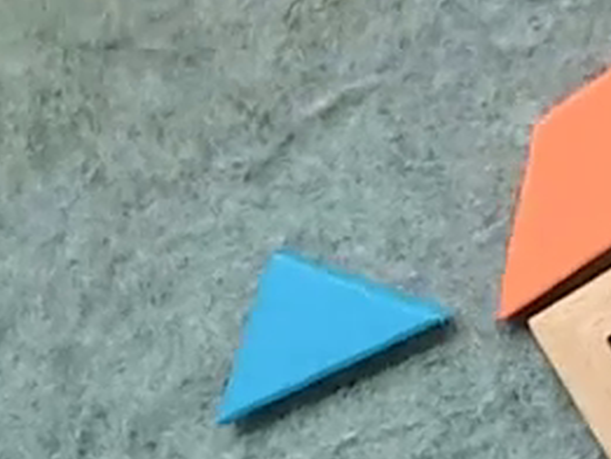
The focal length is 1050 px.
how far away is the tray at (595,343) from the camera in this shot
Answer:
7 inches
camera to the spot at pixel (525,453) distance pls
Answer:
8 inches
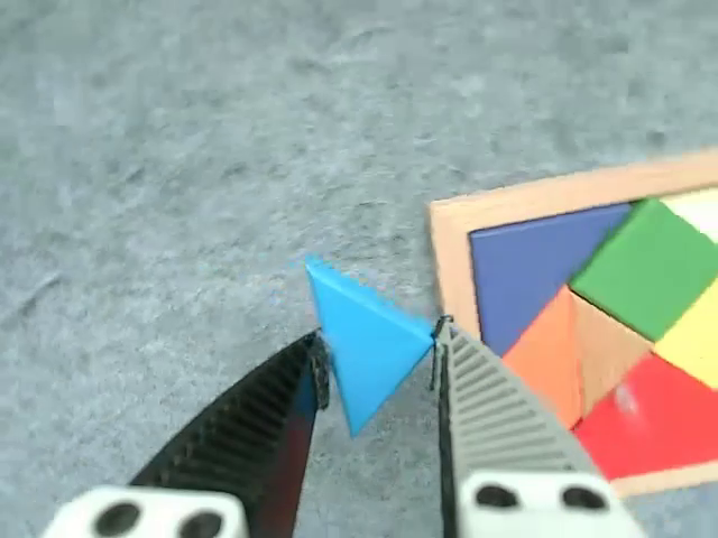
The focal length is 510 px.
how far away is the spot at pixel (417,174) from the camera in this shot
Answer:
6 inches
camera to the spot at pixel (598,107) distance pls
Answer:
6 inches
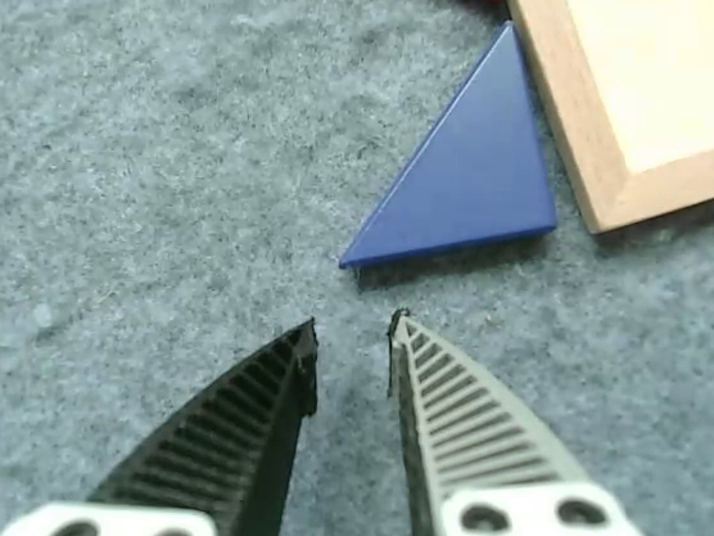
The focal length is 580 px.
how far away is the navy triangle at (464,183) from the camera in this shot
Answer:
5 inches
camera to the spot at pixel (180,516) distance pls
Answer:
3 inches
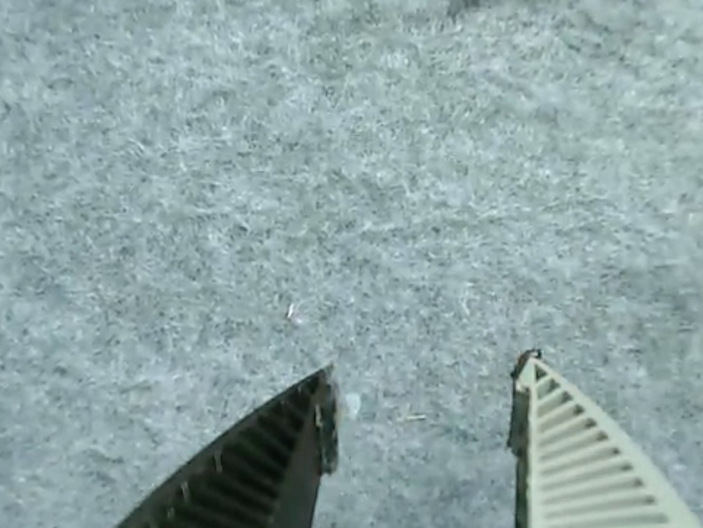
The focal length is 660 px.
how far away is the grey carpet at (200,158) from the camera in this shot
Answer:
6 inches
camera to the spot at pixel (557,69) distance pls
Answer:
6 inches
